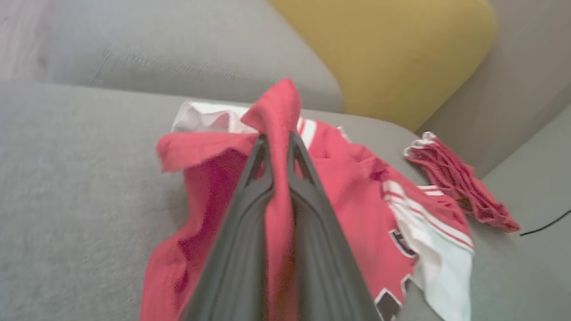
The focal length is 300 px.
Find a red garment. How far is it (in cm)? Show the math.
Pixel: (451, 173)
Opposite edges: (414, 142), (517, 230)
Size in pixels = √((517 - 414)² + (230 - 142)²) = 135 px
Physical size ≈ 19.1 cm
Distance from the camera = focal length × physical size / size in pixels = 300 × 19.1 / 135 = 42.4 cm
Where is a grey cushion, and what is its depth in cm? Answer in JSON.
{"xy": [168, 28], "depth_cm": 46.8}
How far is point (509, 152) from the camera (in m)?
0.871
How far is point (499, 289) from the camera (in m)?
0.320
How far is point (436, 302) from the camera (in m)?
0.246
